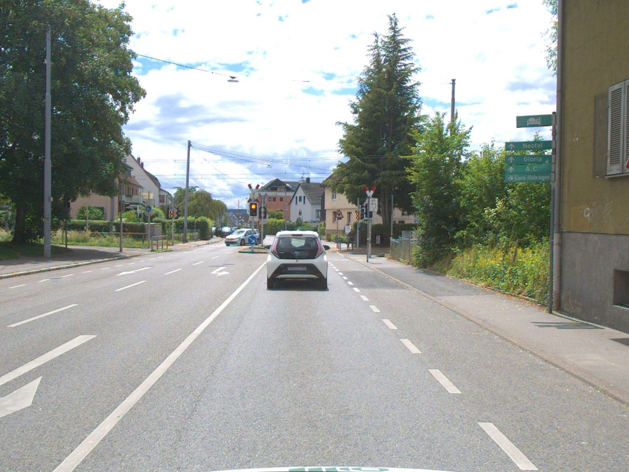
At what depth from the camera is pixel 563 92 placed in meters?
11.6

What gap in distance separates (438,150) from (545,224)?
5.87m

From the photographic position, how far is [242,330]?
9.57m

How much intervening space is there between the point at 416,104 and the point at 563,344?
44.0 metres

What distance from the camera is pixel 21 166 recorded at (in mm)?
30298

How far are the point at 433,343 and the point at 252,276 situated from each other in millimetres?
12545

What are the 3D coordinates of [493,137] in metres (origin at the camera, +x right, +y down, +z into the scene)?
(5.67, -2.98, 20.13)

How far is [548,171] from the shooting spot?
11130mm

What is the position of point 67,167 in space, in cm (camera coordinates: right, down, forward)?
(-1237, -326, 3162)

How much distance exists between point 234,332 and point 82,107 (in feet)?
84.7

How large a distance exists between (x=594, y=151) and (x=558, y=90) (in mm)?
1686

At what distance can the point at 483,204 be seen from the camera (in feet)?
67.8

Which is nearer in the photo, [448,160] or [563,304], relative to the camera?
[563,304]

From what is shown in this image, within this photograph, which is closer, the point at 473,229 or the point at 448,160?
the point at 473,229

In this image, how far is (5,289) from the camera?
16371 millimetres

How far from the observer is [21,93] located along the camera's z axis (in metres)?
28.4

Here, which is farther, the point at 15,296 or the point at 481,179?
the point at 481,179

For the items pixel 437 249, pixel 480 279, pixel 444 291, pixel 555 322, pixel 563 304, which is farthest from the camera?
pixel 437 249

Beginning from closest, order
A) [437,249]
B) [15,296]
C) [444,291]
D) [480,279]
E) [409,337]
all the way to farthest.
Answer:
[409,337], [15,296], [444,291], [480,279], [437,249]

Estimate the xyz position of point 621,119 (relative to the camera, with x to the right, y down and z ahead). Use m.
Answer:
(4.60, -1.66, 9.56)

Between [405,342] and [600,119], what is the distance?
4.84 m

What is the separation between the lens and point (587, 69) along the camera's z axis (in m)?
10.7

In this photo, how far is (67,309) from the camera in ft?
39.4
